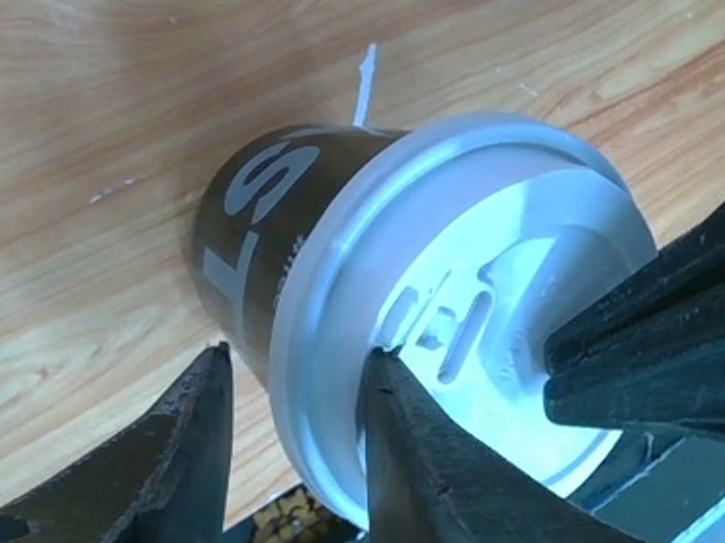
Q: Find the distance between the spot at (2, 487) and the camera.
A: 22.3 centimetres
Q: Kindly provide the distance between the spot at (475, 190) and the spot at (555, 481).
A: 6.7 centimetres
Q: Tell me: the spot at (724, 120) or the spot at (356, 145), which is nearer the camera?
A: The spot at (356, 145)
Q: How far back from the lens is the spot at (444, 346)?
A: 15.5 centimetres
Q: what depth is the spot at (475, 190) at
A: 14.8 centimetres
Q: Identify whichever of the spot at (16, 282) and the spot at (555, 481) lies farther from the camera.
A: The spot at (16, 282)
